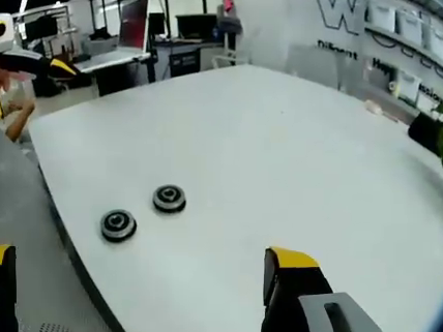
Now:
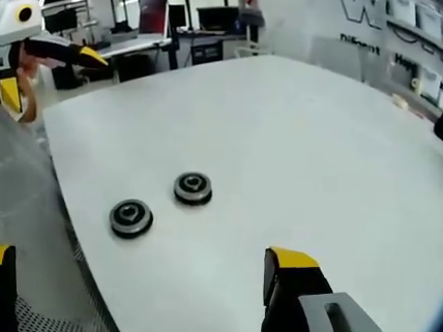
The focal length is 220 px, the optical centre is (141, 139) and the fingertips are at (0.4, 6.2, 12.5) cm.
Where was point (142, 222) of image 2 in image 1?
[127, 229]
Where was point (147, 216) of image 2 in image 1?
[131, 224]
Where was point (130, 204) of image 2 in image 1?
[117, 213]
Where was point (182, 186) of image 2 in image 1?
[160, 197]
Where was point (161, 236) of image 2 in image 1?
[145, 241]
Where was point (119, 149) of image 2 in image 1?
[103, 162]
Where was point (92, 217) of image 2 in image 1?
[85, 225]
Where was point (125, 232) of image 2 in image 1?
[114, 237]
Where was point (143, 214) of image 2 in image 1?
[128, 222]
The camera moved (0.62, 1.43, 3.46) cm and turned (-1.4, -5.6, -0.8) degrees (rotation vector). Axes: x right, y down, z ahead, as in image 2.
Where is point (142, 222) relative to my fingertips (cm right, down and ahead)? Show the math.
In image 1: (127, 229)
Lens distortion: small
Without the rotation = (127, 229) rotated by (1.4, 5.6, 0.8) degrees = (147, 223)
Shift in x = 147 - 142 = 5 px, too small to triangulate
Estimated depth ≈ 19.6 cm
Right of the camera ≈ 0.1 cm
Down from the camera ≈ 7.9 cm
Offset = (right, down, depth) - fingertips = (0.1, 7.9, 19.6) - (0.4, 6.2, 12.5) = (-0.3, 1.7, 7.1) cm
Would the fingertips close on that exact spot? no
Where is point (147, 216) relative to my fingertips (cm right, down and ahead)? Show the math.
In image 1: (131, 224)
Lens distortion: small
Without the rotation = (131, 224) rotated by (1.4, 5.6, 0.8) degrees = (151, 218)
Shift in x = 151 - 147 = 4 px, too small to triangulate
Estimated depth ≈ 20.1 cm
Right of the camera ≈ 0.6 cm
Down from the camera ≈ 7.4 cm
Offset = (right, down, depth) - fingertips = (0.6, 7.4, 20.1) - (0.4, 6.2, 12.5) = (0.2, 1.2, 7.6) cm
Would the fingertips close on that exact spot? no
